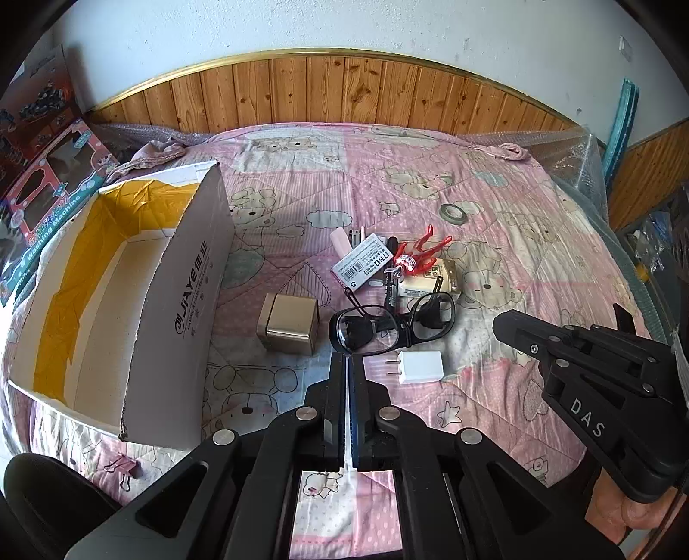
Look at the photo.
Operator: To centre the open cardboard box at (181,301) in the photo, should the camera be panned right or left?
Robot: left
Operator: Compared with the left side of the image, does the right side show less or more of the open cardboard box at (181,301)?
Robot: less
